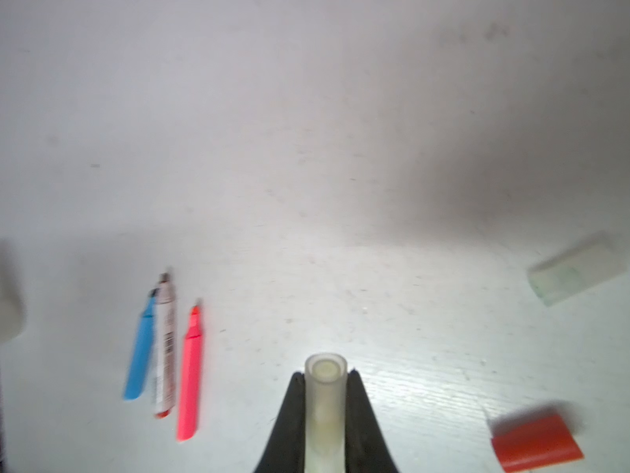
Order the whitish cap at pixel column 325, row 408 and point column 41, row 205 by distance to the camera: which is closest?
the whitish cap at pixel column 325, row 408
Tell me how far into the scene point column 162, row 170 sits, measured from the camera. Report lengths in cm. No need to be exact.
27 cm
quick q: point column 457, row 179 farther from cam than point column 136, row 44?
no
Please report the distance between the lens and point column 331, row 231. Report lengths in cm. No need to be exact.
19 cm
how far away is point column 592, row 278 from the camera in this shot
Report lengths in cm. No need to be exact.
13 cm
